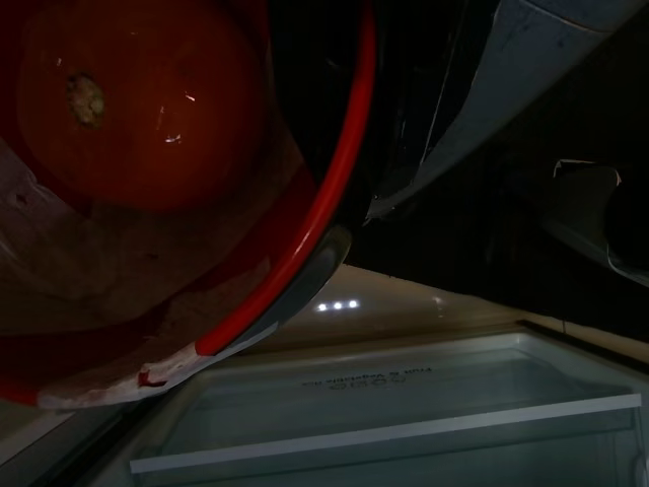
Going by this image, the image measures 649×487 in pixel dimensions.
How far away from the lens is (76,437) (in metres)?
0.282

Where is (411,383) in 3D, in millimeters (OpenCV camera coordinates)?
(110, 162, 502)

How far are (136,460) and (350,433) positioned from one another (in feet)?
0.615

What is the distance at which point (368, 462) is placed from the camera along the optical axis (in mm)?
370

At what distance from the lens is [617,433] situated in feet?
1.230

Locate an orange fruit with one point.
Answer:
(142, 100)

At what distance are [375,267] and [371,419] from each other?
0.305 m

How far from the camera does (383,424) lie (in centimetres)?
37.1

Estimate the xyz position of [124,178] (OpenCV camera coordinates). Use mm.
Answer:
(-55, -21, 111)

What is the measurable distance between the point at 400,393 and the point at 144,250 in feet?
1.325

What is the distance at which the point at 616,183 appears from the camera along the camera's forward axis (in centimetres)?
40.7

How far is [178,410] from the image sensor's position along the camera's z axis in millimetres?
449

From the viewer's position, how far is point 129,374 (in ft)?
0.240

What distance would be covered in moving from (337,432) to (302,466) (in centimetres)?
4.5

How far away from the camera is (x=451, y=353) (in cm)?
58.0

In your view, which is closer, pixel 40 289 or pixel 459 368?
pixel 40 289

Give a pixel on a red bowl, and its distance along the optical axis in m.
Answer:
(304, 255), 0.059 m

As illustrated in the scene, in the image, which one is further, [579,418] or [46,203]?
[579,418]

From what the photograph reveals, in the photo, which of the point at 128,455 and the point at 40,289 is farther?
the point at 128,455
